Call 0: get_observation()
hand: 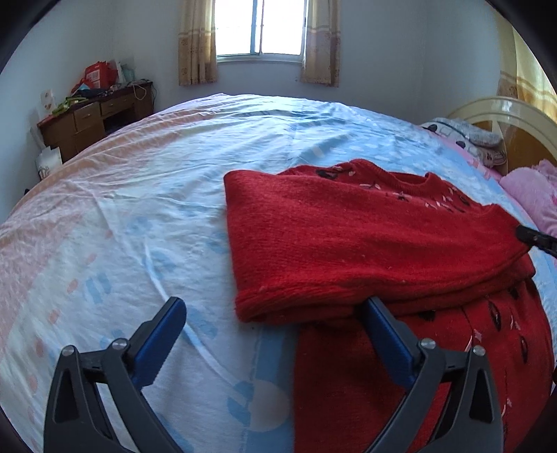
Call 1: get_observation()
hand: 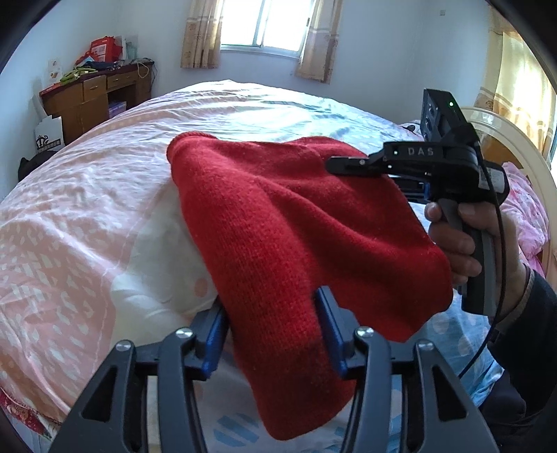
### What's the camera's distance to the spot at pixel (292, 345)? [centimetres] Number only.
8.5

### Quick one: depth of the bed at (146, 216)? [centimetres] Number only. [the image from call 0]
18.4

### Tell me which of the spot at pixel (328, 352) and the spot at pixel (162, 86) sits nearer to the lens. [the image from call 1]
spot at pixel (328, 352)

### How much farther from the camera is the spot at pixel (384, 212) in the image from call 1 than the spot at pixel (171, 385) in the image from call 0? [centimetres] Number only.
7.2

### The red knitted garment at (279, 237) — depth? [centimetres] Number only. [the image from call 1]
11.1

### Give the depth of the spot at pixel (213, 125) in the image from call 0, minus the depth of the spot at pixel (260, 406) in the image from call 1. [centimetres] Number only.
34.0

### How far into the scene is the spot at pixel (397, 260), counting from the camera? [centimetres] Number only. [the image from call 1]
12.5

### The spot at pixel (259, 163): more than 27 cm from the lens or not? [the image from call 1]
no

